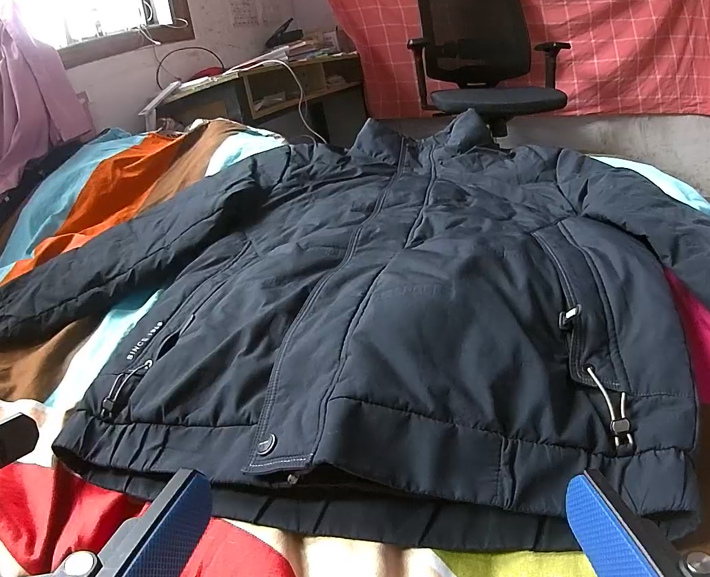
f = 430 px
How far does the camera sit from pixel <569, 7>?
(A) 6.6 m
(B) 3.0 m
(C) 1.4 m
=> C
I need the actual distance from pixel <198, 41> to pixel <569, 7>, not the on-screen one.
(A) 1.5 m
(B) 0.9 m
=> A
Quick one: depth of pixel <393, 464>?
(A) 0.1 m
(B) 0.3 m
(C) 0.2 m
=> C
